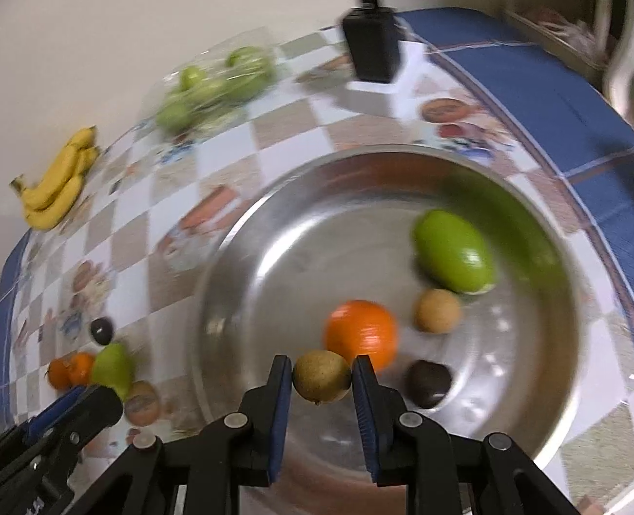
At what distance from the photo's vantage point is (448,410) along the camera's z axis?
5.44 inches

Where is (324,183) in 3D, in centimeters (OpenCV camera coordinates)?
(0.5, -5.1, 20.1)

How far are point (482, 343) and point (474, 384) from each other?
0.024 meters

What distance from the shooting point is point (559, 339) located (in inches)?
4.64

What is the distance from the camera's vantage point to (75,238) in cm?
32.8

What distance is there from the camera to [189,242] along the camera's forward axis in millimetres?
243

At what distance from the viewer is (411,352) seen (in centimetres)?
15.9

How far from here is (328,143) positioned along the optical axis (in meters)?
0.248

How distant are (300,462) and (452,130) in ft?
0.886

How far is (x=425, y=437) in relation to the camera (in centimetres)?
6.4

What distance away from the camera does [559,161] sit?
0.590 ft

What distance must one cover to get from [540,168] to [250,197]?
242 millimetres

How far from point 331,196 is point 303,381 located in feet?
0.429

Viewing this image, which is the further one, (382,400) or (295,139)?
(295,139)

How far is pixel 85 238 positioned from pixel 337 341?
0.374 meters

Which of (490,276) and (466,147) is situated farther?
(466,147)

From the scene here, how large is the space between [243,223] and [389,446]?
0.163 m

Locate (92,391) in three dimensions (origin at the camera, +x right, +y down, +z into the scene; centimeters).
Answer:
(-11.6, 6.5, 11.0)

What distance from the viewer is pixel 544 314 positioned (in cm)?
13.3

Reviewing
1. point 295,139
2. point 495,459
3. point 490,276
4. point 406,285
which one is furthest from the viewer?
point 295,139

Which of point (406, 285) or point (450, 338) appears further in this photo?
point (406, 285)

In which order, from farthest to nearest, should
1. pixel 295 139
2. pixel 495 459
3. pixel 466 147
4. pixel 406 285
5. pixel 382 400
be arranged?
pixel 295 139 → pixel 466 147 → pixel 406 285 → pixel 382 400 → pixel 495 459

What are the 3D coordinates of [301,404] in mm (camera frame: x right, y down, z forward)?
(-9, 87, 162)
